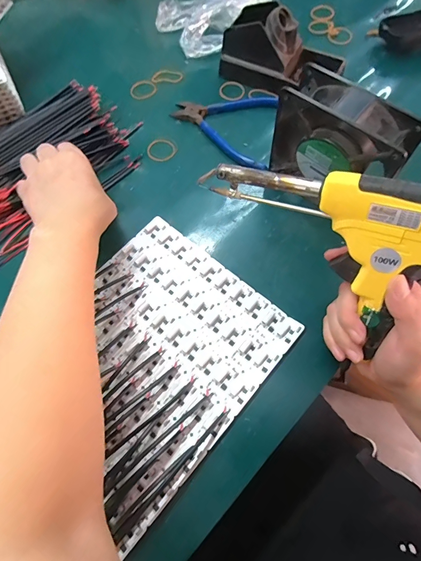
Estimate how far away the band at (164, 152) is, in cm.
42.0
